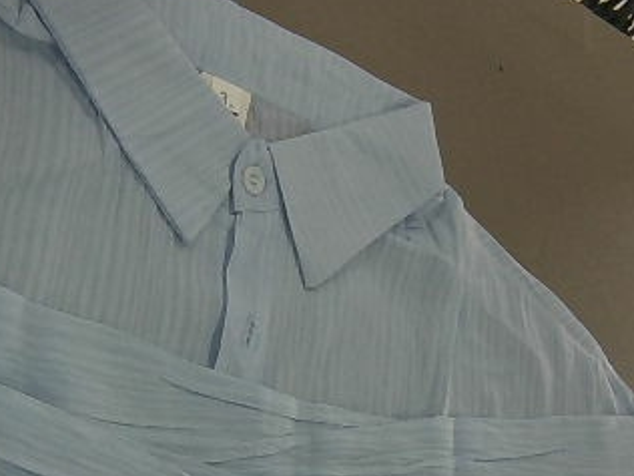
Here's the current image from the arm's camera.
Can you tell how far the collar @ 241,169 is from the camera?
~398 millimeters
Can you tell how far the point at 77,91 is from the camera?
~358 millimeters
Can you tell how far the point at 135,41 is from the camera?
~379 millimeters
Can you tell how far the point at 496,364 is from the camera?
~474 millimeters
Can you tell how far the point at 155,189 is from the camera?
~366 millimeters
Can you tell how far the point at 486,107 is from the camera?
~528 millimeters
